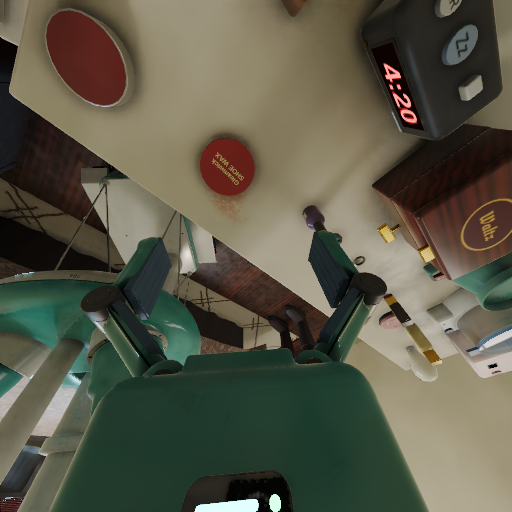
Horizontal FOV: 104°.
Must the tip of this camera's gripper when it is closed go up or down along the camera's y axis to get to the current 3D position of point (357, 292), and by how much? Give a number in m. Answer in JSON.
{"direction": "down", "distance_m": 0.022}

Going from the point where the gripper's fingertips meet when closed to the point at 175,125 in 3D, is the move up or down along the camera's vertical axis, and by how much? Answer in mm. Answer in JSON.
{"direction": "up", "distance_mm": 146}

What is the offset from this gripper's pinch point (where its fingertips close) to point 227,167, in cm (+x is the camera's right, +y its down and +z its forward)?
(-2.6, -10.8, 11.9)

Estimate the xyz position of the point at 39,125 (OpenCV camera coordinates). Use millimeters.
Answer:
(-896, -540, 827)

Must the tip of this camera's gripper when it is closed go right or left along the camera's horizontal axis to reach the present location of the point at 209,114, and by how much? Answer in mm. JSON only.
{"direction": "left", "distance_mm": 42}

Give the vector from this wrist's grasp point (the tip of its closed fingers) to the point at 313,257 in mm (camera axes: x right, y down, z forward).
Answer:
(49, 6, -4)

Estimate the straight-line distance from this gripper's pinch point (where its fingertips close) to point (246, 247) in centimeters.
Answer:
21.5

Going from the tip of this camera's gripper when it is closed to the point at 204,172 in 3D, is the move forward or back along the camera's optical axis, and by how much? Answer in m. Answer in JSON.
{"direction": "forward", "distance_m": 0.121}

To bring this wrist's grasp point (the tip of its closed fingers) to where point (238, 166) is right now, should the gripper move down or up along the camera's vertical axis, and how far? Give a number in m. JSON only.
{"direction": "up", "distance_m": 0.109}

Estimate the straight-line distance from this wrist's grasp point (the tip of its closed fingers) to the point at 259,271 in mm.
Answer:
1310

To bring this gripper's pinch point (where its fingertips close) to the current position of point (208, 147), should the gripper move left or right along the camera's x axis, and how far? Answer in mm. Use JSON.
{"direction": "left", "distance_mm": 46}

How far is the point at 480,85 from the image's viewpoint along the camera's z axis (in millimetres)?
168

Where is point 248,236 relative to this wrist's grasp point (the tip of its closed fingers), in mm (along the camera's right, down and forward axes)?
(-2, -28, 200)

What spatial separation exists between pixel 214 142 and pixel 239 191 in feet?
0.215

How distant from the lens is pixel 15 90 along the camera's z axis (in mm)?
204

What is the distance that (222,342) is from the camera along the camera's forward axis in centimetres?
159.8

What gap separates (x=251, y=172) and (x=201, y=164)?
0.064 m

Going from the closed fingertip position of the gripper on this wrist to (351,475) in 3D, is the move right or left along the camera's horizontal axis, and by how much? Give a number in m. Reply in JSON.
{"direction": "right", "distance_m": 0.029}

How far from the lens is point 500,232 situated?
0.234m

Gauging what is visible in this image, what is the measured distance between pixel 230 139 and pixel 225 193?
0.066m
